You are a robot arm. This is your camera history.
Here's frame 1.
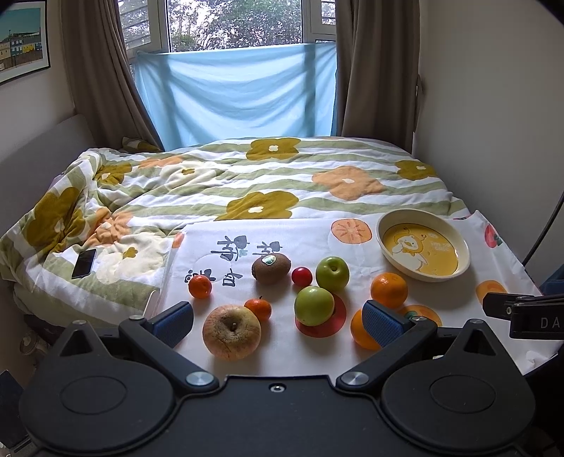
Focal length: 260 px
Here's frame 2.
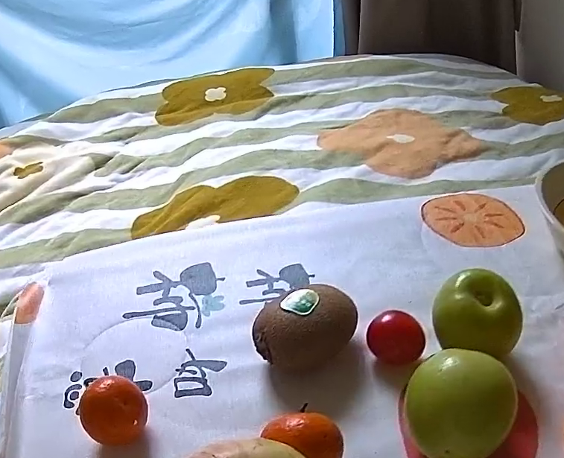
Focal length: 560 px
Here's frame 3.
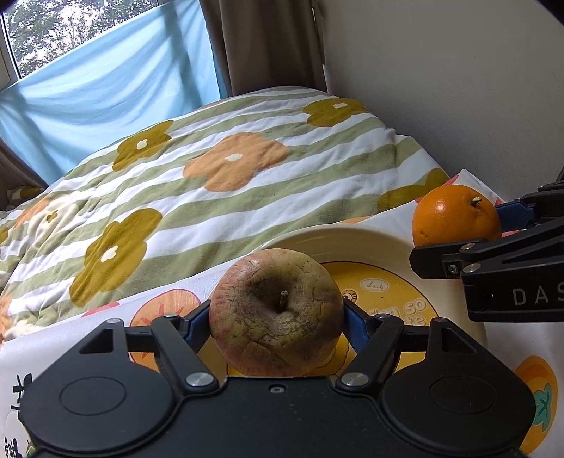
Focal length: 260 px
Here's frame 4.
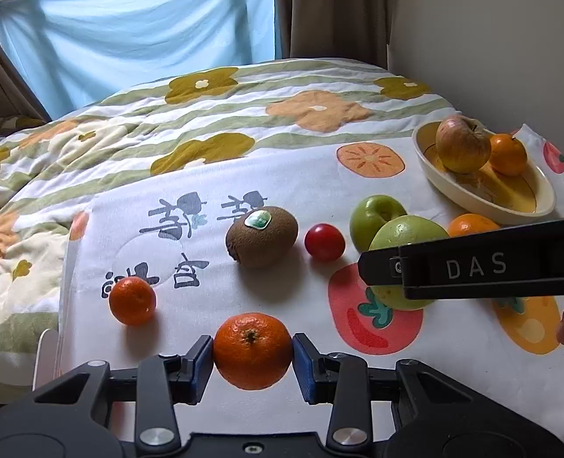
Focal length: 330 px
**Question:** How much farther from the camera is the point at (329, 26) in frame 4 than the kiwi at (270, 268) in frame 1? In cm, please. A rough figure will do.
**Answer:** 91 cm.

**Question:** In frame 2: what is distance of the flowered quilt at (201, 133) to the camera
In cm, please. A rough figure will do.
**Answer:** 108 cm.

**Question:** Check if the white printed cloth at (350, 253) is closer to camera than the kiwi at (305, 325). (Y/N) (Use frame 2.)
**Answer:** N.

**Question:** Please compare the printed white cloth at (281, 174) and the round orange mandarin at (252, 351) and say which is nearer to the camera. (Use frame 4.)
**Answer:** The round orange mandarin.

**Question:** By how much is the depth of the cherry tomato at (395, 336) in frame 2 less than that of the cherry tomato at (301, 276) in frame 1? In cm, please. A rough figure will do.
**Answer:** 10 cm.

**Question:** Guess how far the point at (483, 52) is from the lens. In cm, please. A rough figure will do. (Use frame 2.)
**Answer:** 156 cm.

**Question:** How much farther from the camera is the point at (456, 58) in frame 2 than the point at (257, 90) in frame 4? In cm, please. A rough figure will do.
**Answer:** 43 cm.

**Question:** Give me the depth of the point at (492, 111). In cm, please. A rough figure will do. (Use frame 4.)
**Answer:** 93 cm.

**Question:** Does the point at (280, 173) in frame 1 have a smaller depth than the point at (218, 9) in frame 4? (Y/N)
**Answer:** Y.

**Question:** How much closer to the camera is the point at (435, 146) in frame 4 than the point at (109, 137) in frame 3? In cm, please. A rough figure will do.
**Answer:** 72 cm.

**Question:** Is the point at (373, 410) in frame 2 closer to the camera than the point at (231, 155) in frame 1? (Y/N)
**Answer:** Y.

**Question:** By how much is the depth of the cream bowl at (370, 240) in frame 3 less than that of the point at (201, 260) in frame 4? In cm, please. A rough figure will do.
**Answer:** 7 cm.

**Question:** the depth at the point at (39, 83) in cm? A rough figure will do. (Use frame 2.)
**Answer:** 151 cm.

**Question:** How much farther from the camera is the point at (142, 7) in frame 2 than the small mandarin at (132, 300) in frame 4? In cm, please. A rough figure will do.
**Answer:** 128 cm.

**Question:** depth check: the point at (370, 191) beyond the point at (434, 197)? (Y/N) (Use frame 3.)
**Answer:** Y.

